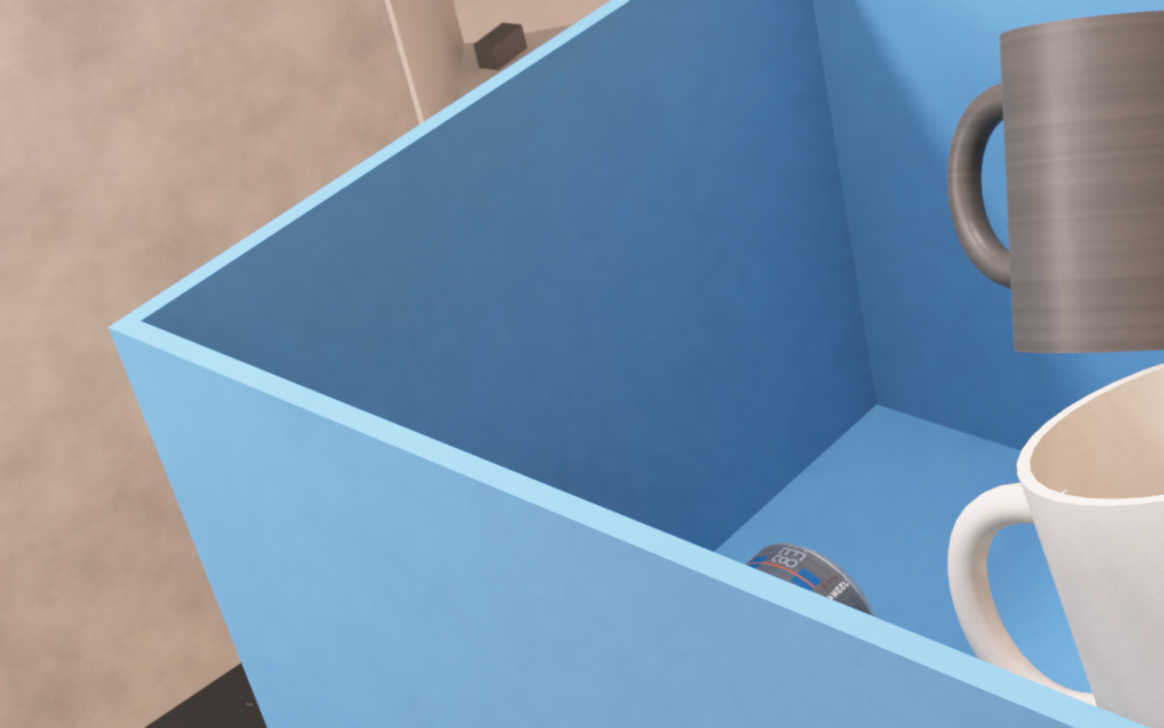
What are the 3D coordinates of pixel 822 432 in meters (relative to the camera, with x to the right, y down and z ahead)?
(0.093, 0.027, 0.797)

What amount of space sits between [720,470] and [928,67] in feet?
0.54

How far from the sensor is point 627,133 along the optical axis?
67.2cm

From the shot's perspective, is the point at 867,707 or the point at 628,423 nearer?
the point at 867,707

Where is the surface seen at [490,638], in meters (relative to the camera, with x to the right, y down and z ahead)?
(-0.022, 0.066, 0.493)

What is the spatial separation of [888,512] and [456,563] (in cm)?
31.3

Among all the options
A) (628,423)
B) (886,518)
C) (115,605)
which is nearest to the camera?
(628,423)

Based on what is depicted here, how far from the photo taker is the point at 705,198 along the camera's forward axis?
709mm

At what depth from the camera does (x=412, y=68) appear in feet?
6.78

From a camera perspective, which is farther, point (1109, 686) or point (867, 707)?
point (1109, 686)

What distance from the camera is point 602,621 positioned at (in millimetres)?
452

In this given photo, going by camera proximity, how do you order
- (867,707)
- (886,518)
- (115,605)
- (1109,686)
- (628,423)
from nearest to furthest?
(867,707) < (1109,686) < (628,423) < (886,518) < (115,605)

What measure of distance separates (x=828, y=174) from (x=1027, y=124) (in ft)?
0.77

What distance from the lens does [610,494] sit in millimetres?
712

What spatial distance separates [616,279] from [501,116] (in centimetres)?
8.3

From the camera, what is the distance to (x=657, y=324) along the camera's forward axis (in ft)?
2.32

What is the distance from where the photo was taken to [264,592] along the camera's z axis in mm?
574

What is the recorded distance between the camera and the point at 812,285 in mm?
768

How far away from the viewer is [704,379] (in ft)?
2.41

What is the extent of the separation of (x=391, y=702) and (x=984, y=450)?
1.019 ft

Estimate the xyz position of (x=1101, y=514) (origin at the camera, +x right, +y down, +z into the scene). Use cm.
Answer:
(11.3, 3.3, 44.7)

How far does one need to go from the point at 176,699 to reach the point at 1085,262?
0.80 meters
